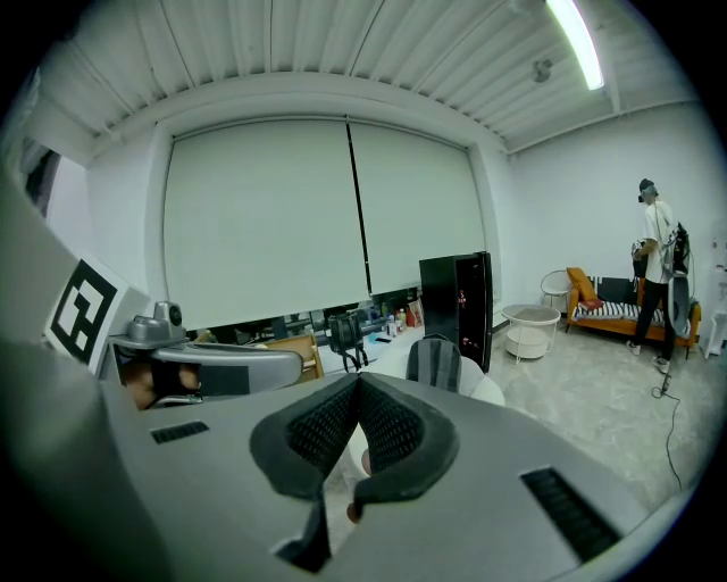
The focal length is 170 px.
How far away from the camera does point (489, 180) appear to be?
1720mm

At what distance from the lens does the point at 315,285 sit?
135.1 centimetres

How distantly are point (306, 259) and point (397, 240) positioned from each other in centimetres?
83.6

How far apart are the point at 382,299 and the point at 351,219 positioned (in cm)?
97.1

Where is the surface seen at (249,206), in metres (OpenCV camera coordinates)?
(-0.899, -0.639, 1.138)

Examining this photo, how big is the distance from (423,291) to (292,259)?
42.76 inches

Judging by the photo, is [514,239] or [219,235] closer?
[219,235]

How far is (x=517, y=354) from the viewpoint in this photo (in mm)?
1218

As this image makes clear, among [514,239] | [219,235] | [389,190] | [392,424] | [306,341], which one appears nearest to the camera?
[392,424]

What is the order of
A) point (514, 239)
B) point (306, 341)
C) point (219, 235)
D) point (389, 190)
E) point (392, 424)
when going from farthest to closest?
point (514, 239) → point (389, 190) → point (219, 235) → point (306, 341) → point (392, 424)

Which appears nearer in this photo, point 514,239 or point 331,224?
point 331,224

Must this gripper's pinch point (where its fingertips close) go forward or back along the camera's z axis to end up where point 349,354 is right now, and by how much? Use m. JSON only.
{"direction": "forward", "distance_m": 1.159}

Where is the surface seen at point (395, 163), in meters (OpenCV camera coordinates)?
(0.335, -1.262, 1.506)

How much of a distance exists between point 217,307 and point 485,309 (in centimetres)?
211.9

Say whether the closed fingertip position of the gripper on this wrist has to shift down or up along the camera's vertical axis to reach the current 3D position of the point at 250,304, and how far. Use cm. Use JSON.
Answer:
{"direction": "down", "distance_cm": 8.0}

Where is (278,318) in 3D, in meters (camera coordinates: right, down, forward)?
(-0.679, 0.258, 1.290)

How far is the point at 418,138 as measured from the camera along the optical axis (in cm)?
158.3

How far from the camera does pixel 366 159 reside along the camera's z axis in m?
1.408

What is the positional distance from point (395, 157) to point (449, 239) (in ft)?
3.446

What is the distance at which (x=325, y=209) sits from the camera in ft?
4.376

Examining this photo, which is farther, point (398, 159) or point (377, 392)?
point (398, 159)

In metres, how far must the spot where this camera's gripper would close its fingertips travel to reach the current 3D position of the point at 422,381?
0.869

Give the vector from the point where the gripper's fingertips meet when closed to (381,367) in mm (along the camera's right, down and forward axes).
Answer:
(114, 425, 848)

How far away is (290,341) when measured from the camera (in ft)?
3.057

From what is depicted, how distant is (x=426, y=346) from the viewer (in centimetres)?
86.9

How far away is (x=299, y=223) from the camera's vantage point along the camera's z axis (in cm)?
127.7

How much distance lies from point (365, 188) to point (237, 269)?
127.6cm
